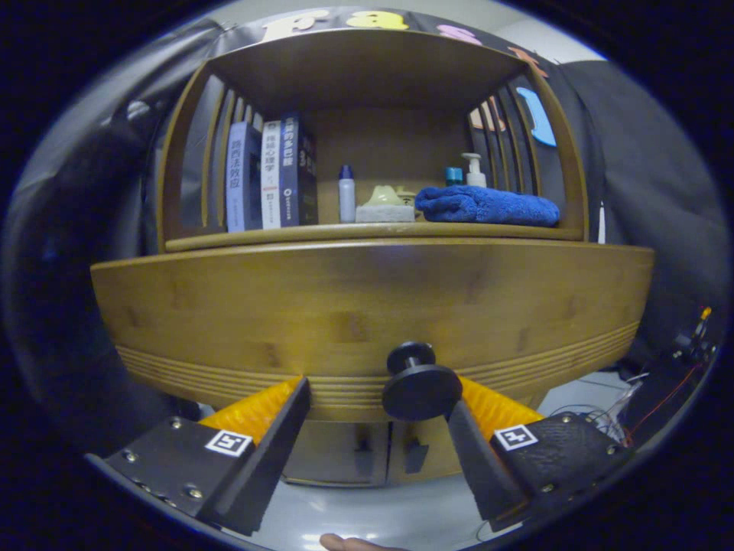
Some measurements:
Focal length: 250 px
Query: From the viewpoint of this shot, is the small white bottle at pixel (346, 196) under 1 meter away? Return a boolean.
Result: True
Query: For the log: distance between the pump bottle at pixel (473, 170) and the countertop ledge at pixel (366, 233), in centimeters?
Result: 40.4 centimeters
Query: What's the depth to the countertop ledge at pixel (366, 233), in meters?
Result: 0.228 meters
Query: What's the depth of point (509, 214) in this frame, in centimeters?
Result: 25.6 centimeters
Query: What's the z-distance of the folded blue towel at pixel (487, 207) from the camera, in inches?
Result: 10.0 inches
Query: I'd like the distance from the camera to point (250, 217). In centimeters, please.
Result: 39.9 centimeters
